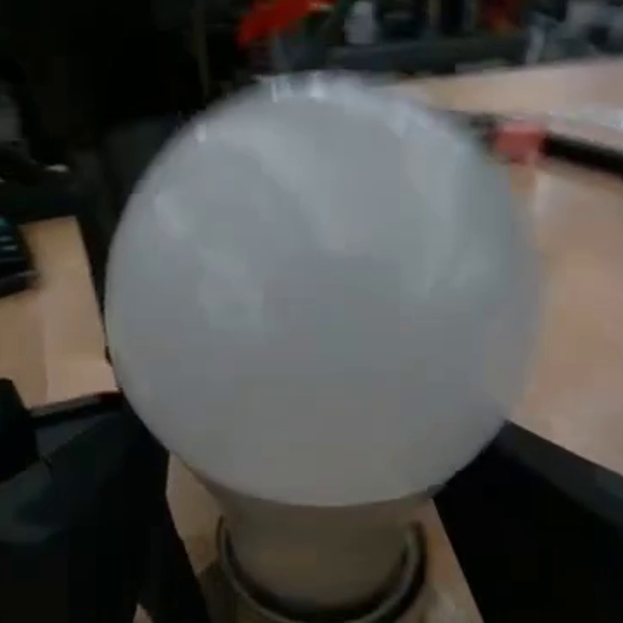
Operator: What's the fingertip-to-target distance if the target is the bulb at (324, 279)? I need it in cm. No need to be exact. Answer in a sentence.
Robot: The separation between the fingertips and the bulb at (324, 279) measures 5 cm.
